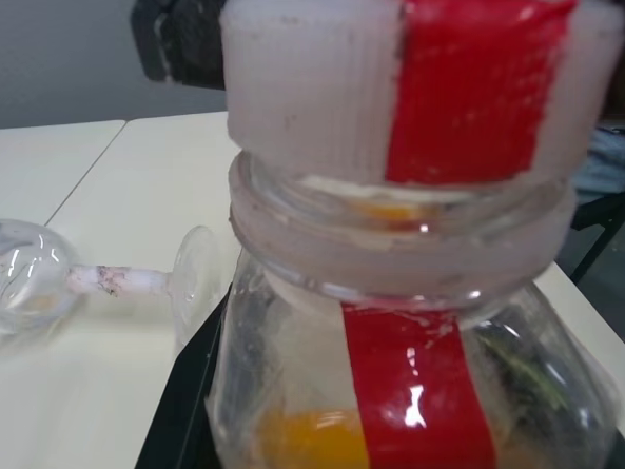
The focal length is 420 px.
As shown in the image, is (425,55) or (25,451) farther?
(25,451)

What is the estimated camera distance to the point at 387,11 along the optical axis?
0.331 feet

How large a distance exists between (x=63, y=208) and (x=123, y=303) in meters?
0.178

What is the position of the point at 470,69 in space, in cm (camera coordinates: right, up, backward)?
(4.0, 4.2, -10.5)

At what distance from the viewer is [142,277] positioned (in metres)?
0.231

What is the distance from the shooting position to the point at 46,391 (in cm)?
22.6

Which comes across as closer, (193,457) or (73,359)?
(193,457)

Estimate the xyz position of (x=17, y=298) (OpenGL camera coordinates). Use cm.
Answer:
(-16.8, -3.7, -23.6)

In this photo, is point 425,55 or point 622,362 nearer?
point 425,55

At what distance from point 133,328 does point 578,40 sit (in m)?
0.260

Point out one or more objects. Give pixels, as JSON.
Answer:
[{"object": "wine glass", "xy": [44, 280]}]

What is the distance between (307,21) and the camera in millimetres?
98

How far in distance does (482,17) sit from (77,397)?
0.250 m

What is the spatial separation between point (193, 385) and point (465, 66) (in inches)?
3.82

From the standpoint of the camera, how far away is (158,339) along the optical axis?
24.9 centimetres

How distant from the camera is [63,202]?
0.405 meters

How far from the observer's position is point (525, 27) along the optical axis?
99 millimetres

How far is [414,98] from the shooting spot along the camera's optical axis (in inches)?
4.67
